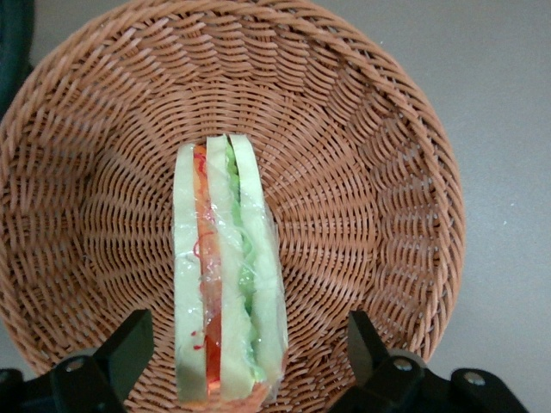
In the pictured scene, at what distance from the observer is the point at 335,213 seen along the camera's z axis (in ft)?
0.755

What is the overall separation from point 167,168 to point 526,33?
26.6cm

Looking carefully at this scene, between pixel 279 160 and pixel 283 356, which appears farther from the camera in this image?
pixel 279 160

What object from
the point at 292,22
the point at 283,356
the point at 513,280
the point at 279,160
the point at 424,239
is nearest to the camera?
the point at 283,356

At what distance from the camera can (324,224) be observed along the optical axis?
23.0cm

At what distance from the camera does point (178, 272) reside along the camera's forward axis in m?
0.155

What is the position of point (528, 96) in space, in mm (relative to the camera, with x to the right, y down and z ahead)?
(178, -81, 236)

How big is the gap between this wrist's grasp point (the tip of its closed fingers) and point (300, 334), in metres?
0.093

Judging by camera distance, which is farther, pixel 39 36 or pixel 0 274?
pixel 39 36

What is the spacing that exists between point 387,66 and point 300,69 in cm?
5.4

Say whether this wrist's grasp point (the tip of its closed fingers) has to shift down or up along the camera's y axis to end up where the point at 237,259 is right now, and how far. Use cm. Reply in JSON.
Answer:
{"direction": "up", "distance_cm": 2.9}

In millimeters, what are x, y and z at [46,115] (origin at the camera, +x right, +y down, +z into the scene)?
(-141, -58, 202)

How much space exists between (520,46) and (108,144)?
11.76 inches

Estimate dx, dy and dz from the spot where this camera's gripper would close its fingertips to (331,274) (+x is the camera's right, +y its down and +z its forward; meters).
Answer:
(0.050, -0.008, 0.073)

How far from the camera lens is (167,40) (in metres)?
0.200

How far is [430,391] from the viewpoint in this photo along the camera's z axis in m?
0.099

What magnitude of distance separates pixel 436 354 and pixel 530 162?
16.0 centimetres

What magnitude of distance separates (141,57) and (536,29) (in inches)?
10.49

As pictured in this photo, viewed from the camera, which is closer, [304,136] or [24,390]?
[24,390]

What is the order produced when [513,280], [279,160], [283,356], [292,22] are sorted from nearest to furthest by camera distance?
1. [283,356]
2. [292,22]
3. [279,160]
4. [513,280]

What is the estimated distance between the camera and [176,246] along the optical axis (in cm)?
16.5

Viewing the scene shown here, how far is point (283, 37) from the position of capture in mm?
193

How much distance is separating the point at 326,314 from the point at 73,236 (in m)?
0.193

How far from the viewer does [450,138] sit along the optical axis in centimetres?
24.1

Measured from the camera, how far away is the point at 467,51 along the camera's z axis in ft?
0.769

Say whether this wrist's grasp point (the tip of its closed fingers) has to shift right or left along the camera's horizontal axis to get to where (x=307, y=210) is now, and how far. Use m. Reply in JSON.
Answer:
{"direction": "right", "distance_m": 0.033}

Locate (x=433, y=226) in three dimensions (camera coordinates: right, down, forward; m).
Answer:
(0.091, 0.009, 0.194)
